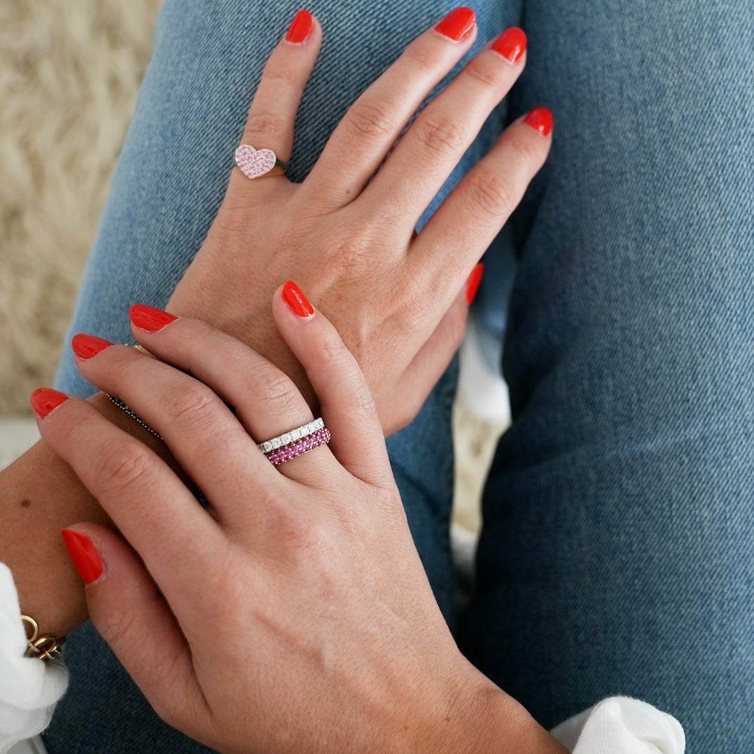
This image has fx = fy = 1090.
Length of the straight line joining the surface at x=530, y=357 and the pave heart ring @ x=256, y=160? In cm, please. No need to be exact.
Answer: 13
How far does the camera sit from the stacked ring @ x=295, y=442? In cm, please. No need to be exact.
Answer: 31
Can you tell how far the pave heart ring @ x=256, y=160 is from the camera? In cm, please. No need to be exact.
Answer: 36
